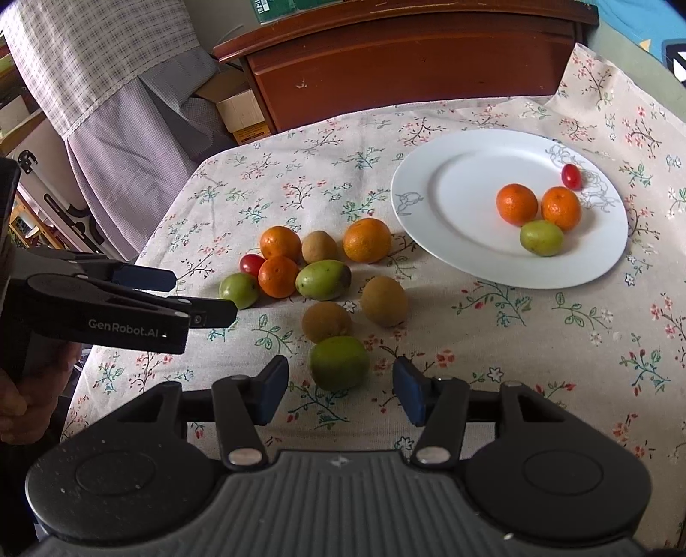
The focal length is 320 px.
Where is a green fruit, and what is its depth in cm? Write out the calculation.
Location: (339, 362)
Opposite edges: (310, 369), (369, 356)
Span in pixels = sqrt((369 - 310)^2 + (369 - 356)^2) = 60 px
Real span ≈ 2.8 cm
Depth = focal length * real span / span in pixels = 320 * 2.8 / 60 = 14.9 cm
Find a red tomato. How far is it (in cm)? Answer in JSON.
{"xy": [251, 262], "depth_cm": 24.2}
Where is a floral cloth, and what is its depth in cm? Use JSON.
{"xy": [608, 356], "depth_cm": 13.5}
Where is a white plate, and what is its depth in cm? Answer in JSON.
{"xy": [444, 190], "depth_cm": 25.2}
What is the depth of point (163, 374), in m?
0.22
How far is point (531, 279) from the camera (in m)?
0.17
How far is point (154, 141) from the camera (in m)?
0.48
